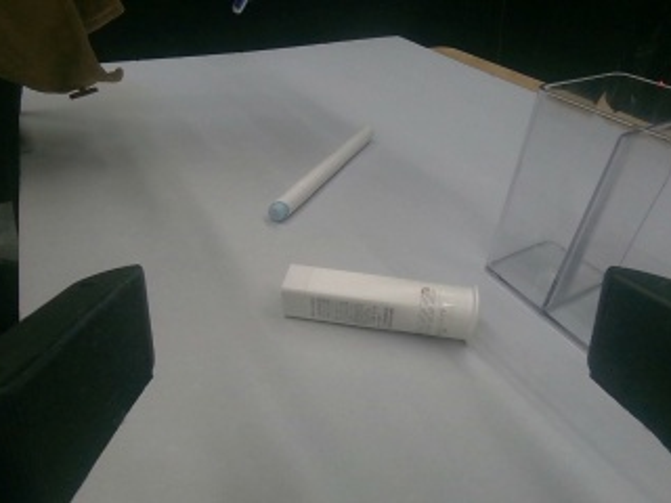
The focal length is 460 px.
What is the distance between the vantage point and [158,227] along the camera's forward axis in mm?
273

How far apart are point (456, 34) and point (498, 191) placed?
1.210m

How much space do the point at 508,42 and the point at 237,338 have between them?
1.493m

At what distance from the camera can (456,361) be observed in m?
0.206

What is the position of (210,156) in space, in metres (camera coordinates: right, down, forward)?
(-0.097, -0.074, 0.351)

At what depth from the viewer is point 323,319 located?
0.215m

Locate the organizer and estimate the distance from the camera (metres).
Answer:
(609,198), 0.184 metres

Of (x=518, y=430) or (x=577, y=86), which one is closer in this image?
(x=518, y=430)

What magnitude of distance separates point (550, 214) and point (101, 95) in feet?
1.398

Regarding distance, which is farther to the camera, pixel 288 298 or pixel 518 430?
pixel 288 298

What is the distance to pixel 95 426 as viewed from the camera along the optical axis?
64 millimetres

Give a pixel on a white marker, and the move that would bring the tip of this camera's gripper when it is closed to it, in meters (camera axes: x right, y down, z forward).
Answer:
(321,175), offset (-0.015, -0.060, 0.205)

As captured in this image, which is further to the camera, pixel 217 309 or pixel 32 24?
pixel 32 24

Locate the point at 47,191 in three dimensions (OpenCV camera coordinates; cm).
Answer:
(-19.3, -4.0, 29.8)

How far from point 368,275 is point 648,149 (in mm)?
119

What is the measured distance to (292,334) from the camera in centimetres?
21.3

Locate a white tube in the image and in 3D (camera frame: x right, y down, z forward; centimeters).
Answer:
(380,300), at (2.0, 2.2, 20.5)

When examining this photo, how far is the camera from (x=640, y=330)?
7.6cm

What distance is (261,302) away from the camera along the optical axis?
8.98 inches

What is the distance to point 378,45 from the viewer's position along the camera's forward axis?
0.637m
